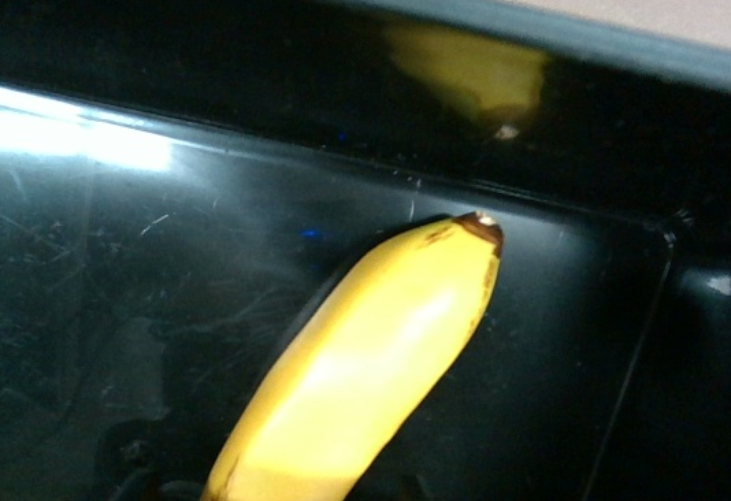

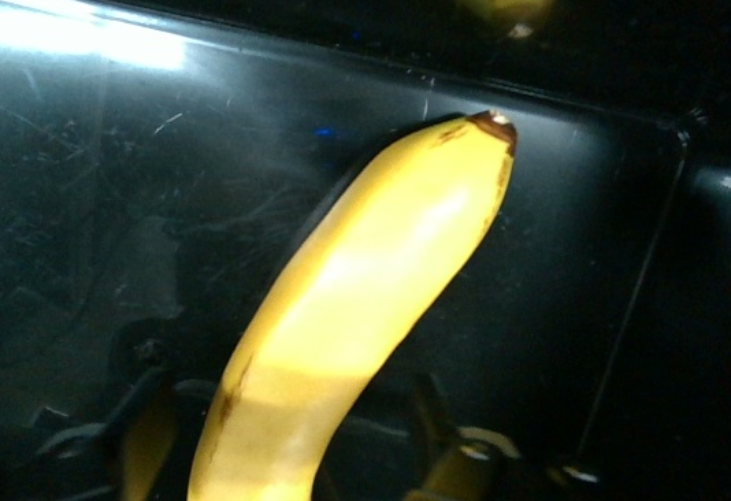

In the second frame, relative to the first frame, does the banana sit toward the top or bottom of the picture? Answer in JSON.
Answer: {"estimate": "top"}
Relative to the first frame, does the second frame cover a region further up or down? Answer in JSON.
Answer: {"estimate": "down"}
